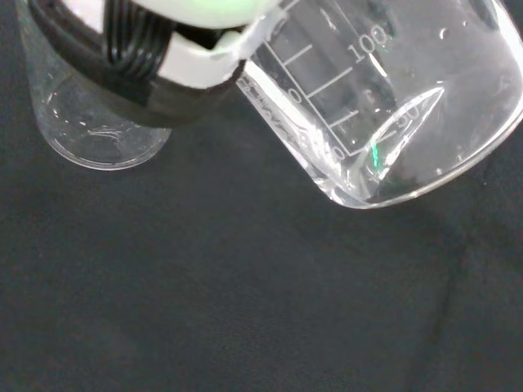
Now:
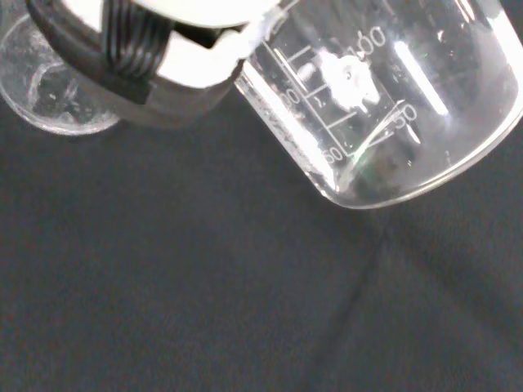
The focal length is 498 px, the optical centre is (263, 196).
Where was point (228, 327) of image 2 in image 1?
[297, 351]
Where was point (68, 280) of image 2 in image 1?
[120, 309]
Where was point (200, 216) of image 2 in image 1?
[252, 234]
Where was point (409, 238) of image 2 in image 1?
[499, 239]
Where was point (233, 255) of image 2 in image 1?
[293, 272]
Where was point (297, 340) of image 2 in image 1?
[382, 363]
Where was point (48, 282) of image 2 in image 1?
[100, 313]
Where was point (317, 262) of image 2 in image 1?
[391, 274]
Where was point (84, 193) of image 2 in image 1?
[130, 221]
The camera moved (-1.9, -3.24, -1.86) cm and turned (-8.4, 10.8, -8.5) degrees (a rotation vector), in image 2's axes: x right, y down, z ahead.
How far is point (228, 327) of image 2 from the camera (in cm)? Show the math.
Match in image 1: (297, 351)
Lens distortion: small
With the camera's turn undone = (297, 351) rotated by (8.4, -10.8, 8.5) degrees = (186, 271)
Shift in y = 271 - 327 = -56 px
Pixels from centre = 271 - 196 = 75 px
Depth = (focal length * move down - pixels from centre * move ahead) / shift = (498 * (-3.24) - 75 * (-1.86)) / (-56) = (-1613.52 - (-139.5)) / (-56) = -1474.02 / (-56) = 26.3 cm
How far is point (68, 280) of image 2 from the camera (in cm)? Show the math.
Match in image 1: (120, 309)
Lens distortion: small
With the camera's turn undone = (120, 309) rotated by (8.4, -10.8, 8.5) degrees = (4, 209)
Shift in y = 209 - 280 = -71 px
Pixels from centre = 209 - 196 = 13 px
Depth = (focal length * move down - pixels from centre * move ahead) / shift = (498 * (-3.24) - 13 * (-1.86)) / (-71) = (-1613.52 - (-24.18)) / (-71) = -1589.34 / (-71) = 22.4 cm
